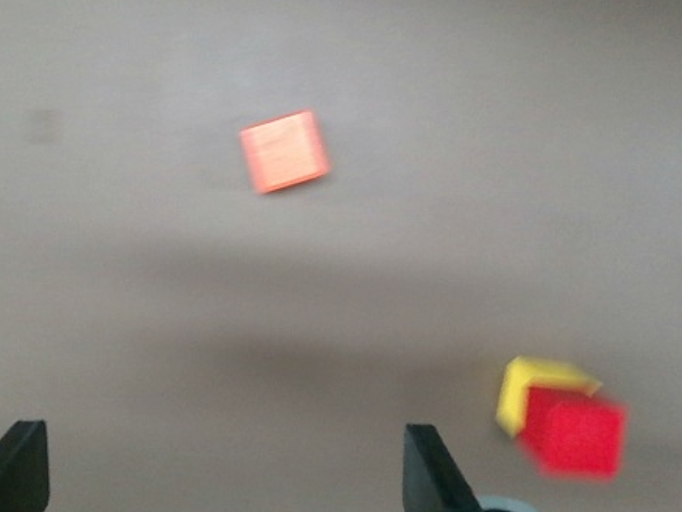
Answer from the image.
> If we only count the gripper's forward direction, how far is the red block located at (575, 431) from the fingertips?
Around 22.9 cm
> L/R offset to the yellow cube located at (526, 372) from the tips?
Right by 21.7 cm
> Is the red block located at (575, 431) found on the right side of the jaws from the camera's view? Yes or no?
Yes
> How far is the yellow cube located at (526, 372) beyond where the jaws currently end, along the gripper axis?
Around 30.7 cm
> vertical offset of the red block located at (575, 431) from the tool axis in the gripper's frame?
Down by 10.8 cm
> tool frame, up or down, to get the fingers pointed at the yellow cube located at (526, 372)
Down
